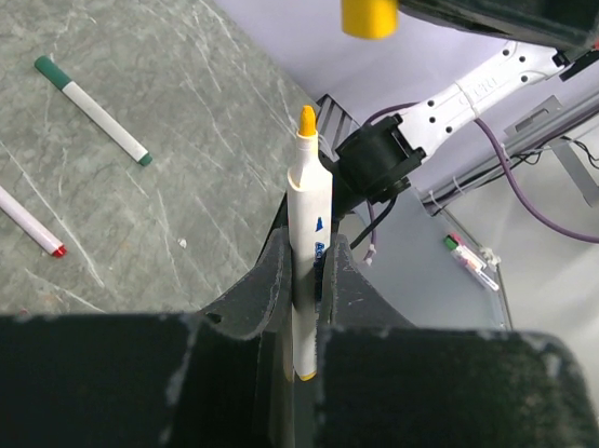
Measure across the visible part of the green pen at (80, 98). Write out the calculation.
Actual size ≈ 12.3 cm
Opposite edges: (38, 59), (148, 162)
Size in pixels = √((148 − 38)² + (162 − 59)²) = 151 px
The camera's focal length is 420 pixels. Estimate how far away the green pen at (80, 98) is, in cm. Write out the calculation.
Distance = focal length × actual size / size in pixels = 420 × 12.3 / 151 = 34.2 cm
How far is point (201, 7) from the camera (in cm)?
62.4
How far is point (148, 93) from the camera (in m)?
0.442
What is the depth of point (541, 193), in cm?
93.1
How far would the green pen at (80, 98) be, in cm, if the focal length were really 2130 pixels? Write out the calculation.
Distance = focal length × actual size / size in pixels = 2130 × 12.3 / 151 = 173.5 cm
